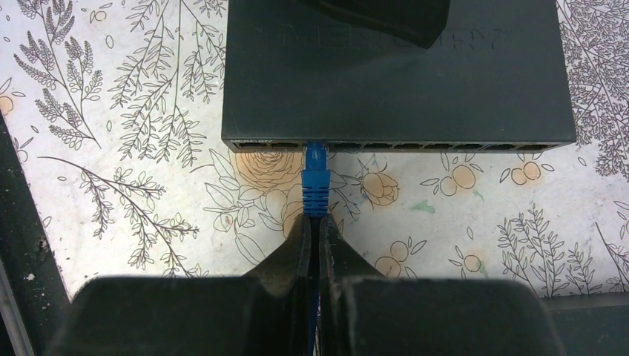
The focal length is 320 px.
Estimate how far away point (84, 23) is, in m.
0.170
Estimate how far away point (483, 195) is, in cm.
16.2
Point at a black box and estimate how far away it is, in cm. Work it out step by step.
Pixel: (331, 83)
Opposite edges: (225, 76), (566, 76)
Span in pixels = 566 - 225 = 341 px
Real span ≈ 15.3 cm
Distance from the camera = focal length * real span / span in pixels = 320 * 15.3 / 341 = 14.4 cm
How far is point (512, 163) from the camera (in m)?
0.165
